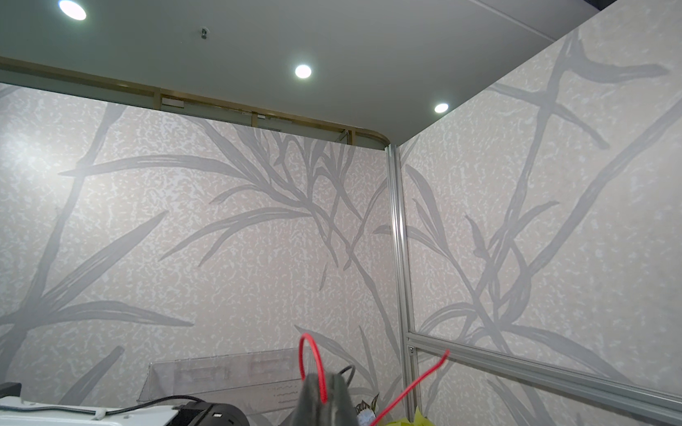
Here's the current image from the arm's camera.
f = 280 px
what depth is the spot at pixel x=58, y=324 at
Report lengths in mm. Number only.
476
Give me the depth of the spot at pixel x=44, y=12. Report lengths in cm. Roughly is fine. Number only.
150
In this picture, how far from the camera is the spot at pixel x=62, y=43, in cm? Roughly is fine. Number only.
169
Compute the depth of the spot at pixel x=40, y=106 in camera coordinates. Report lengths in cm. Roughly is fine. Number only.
53
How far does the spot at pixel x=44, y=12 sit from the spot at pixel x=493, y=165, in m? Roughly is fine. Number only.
2.40
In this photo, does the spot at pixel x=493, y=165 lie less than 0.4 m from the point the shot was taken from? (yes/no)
no
